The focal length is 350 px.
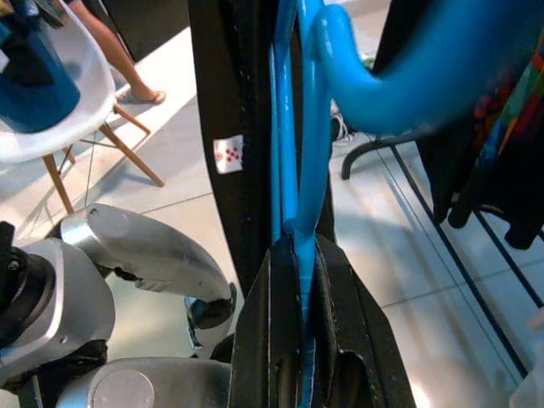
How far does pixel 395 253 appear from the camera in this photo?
99.6 cm

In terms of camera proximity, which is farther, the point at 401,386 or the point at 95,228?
the point at 95,228

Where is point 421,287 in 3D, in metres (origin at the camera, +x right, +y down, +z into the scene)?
(0.408, 0.227, 0.944)

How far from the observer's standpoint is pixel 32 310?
28.5cm

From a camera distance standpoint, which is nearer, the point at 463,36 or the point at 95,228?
the point at 463,36

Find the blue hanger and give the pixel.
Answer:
(293, 153)

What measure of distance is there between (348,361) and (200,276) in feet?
1.692

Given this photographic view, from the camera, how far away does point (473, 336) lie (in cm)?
85.9

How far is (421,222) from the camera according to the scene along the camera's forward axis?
3.359ft

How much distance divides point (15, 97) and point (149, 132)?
0.529 meters

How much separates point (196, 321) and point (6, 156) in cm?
74.1

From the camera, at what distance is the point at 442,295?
36.45 inches

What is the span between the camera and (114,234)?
42.3cm

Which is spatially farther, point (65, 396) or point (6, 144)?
point (6, 144)

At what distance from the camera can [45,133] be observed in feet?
3.102

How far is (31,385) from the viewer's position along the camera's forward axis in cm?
29.4

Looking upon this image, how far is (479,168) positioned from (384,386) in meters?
0.639

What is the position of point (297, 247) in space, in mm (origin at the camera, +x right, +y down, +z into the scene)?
(6, 10, 84)
